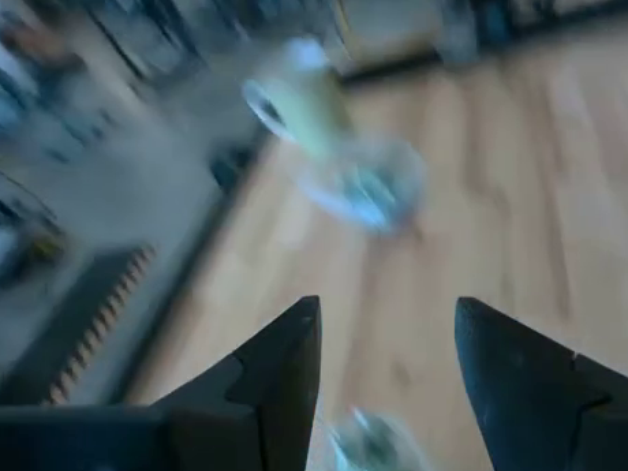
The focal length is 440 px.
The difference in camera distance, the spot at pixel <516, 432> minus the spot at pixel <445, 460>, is -20.5 cm.
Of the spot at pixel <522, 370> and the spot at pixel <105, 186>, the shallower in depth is the spot at pixel <522, 370>.
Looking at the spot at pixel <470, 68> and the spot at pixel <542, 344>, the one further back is the spot at pixel <470, 68>.
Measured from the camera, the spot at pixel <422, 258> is 40.2 cm away.
